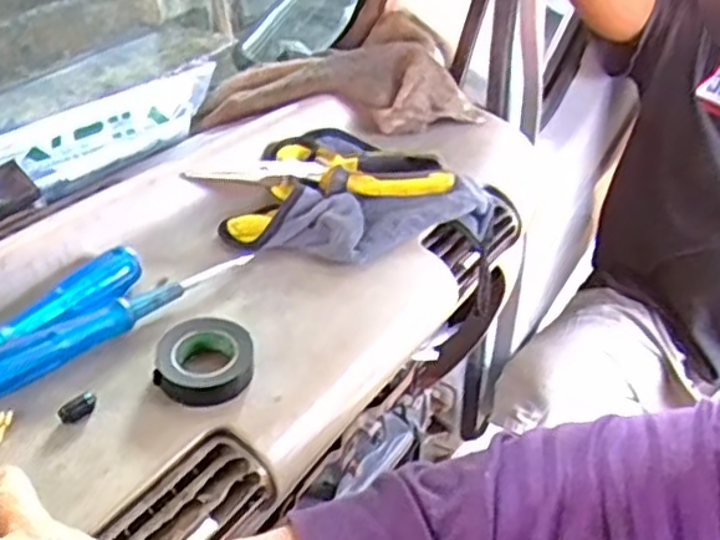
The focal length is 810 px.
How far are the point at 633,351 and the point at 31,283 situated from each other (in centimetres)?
91.7

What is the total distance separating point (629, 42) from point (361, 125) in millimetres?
467

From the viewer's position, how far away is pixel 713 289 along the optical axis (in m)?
1.240

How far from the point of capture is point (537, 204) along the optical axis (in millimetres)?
1141

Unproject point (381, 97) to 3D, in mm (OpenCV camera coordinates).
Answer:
(17, -141, 659)

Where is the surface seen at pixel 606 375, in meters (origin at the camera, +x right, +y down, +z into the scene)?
(0.355, 0.151, 1.168)

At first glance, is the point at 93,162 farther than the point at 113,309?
Yes

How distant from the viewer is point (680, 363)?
1.227 m

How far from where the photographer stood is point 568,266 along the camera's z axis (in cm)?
127.2

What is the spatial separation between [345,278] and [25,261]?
20.4 cm

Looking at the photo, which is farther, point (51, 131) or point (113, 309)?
point (51, 131)

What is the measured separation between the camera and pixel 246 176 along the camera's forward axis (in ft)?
1.924

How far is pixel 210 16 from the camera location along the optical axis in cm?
220.5

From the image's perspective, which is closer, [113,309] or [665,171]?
[113,309]

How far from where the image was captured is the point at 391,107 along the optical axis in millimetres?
663

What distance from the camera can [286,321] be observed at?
511 millimetres

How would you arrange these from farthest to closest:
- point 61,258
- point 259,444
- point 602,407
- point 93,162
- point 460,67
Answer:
1. point 602,407
2. point 460,67
3. point 93,162
4. point 61,258
5. point 259,444

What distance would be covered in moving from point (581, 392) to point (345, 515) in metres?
0.904

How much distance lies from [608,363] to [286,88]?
71.8 centimetres

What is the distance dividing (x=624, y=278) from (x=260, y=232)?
87.5 centimetres

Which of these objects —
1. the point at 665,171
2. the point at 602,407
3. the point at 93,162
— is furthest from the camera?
the point at 602,407

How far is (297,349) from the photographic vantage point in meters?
0.498

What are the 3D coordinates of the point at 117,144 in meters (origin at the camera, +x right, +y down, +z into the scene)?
(-0.184, -0.095, 0.606)
